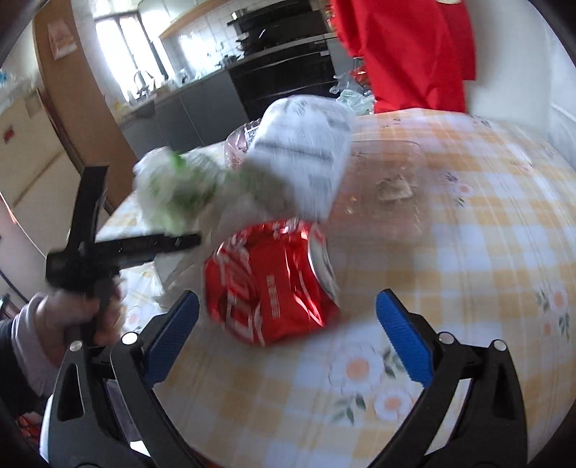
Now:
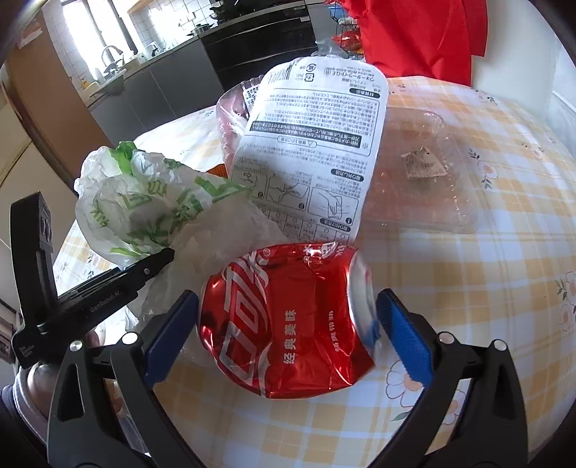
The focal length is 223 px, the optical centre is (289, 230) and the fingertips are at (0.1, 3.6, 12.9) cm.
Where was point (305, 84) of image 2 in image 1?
[296, 118]
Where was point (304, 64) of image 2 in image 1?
[298, 101]
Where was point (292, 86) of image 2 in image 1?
[286, 118]
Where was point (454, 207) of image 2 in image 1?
[414, 223]
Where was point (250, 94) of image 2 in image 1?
[249, 135]
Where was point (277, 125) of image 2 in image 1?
[273, 148]
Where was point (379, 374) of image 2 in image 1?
[325, 358]
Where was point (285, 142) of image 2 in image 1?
[278, 160]
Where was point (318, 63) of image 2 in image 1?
[309, 101]
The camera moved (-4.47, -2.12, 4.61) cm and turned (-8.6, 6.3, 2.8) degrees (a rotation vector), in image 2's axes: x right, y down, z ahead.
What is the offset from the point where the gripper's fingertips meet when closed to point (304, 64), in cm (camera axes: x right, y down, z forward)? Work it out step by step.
In image 1: (298, 101)
Lens distortion: too large to triangulate
Depth by eye ≈ 13.7 cm
Right of the camera ≈ 1.2 cm
Down from the camera ≈ -13.0 cm
From the fingertips = (right, down, depth) − fingertips = (1.2, -13.0, 13.7) − (0.1, 3.6, 12.9) = (1.1, -16.6, 0.8) cm
Between the fingers? no
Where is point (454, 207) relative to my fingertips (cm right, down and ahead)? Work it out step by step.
In image 1: (414, 223)
Lens distortion: too large to triangulate
Depth by eye ≈ 16.1 cm
Right of the camera ≈ 15.2 cm
Down from the camera ≈ -2.2 cm
From the fingertips = (right, down, depth) − fingertips = (15.2, -2.2, 16.1) − (0.1, 3.6, 12.9) = (15.1, -5.8, 3.2) cm
Between the fingers? no
